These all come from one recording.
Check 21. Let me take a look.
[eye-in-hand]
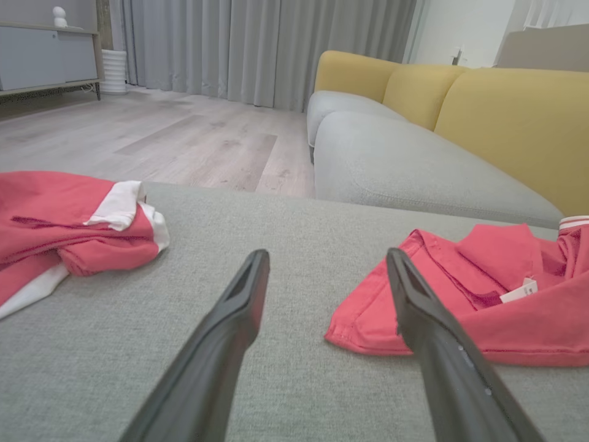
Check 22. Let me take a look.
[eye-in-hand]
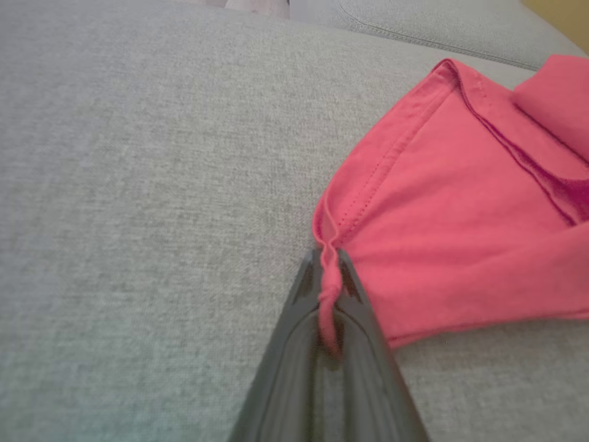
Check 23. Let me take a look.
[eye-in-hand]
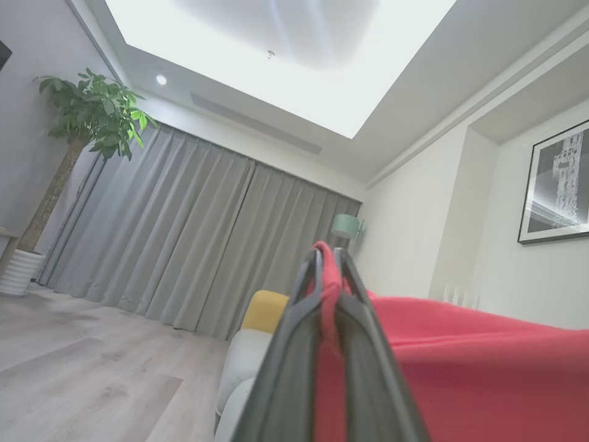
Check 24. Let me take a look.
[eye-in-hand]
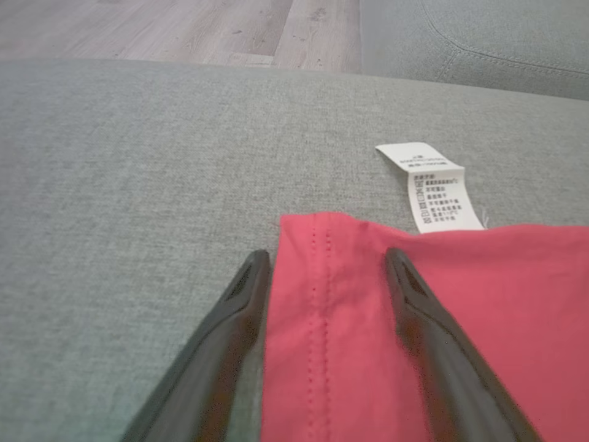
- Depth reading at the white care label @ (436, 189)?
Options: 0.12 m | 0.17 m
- 0.12 m
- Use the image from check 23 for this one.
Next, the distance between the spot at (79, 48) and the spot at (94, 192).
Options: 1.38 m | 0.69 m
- 1.38 m
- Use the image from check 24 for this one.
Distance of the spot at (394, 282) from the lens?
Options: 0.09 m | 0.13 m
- 0.09 m
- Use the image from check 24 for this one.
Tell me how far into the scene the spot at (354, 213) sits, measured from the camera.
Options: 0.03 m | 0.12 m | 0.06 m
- 0.12 m
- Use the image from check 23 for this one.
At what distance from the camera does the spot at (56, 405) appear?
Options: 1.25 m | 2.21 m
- 1.25 m
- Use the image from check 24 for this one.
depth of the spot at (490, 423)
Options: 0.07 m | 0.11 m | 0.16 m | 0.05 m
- 0.05 m
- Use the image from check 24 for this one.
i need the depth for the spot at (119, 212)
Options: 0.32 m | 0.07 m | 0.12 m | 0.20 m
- 0.12 m
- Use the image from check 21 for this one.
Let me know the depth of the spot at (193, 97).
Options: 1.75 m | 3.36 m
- 3.36 m
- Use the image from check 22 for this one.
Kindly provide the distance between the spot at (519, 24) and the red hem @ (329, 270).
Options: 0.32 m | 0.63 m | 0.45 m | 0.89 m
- 0.63 m
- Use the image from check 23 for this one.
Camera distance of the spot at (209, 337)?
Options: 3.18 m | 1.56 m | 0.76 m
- 3.18 m
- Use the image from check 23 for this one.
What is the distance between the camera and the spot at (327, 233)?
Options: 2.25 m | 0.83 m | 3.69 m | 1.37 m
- 3.69 m
